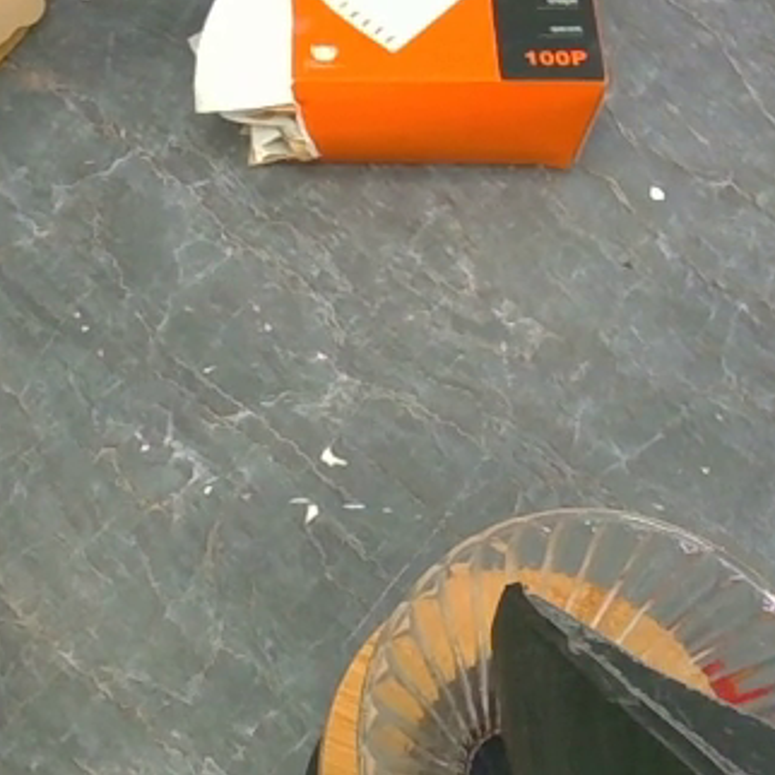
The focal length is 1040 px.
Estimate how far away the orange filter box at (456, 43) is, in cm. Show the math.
Real size ≈ 17.1 cm
Opposite edges: (193, 43), (600, 43)
Size in pixels = 600 - 193 = 407 px
Distance = focal length · real size / size in pixels = 1040 · 17.1 / 407 = 43.7 cm
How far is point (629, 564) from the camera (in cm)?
21.9
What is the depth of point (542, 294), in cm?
45.5
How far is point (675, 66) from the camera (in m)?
0.502
